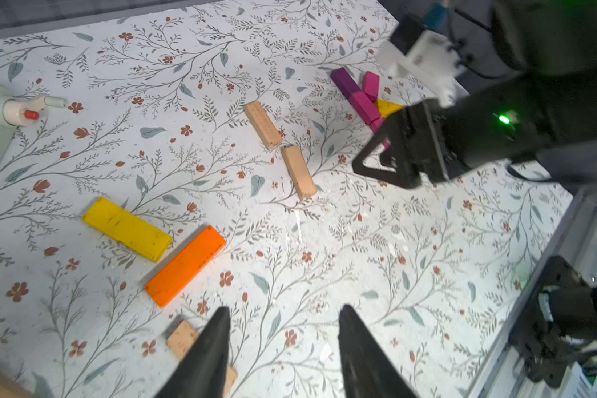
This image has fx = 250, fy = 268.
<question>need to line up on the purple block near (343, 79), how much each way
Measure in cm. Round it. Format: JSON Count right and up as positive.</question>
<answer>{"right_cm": 12, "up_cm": 4}</answer>
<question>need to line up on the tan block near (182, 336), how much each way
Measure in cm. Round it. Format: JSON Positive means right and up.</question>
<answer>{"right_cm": -10, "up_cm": -15}</answer>
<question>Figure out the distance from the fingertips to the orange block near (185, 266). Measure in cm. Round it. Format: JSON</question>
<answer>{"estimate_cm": 20}</answer>
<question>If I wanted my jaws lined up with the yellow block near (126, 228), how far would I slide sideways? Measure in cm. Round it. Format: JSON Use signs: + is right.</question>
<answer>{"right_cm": -17}</answer>
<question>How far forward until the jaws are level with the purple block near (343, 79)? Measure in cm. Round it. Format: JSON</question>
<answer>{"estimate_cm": 42}</answer>
